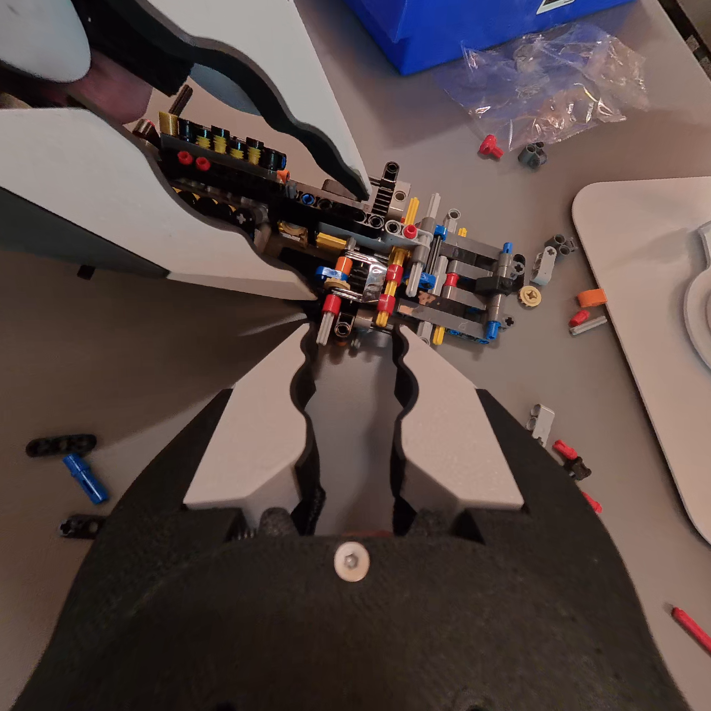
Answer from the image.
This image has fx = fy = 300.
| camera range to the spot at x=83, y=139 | 0.068 metres |
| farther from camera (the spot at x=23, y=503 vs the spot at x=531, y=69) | The spot at x=531, y=69 |
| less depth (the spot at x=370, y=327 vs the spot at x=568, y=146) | The spot at x=370, y=327 |
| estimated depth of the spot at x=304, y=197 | 0.135 metres |
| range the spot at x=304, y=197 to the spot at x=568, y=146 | 0.203 metres |
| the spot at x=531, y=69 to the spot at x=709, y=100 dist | 0.162 metres |
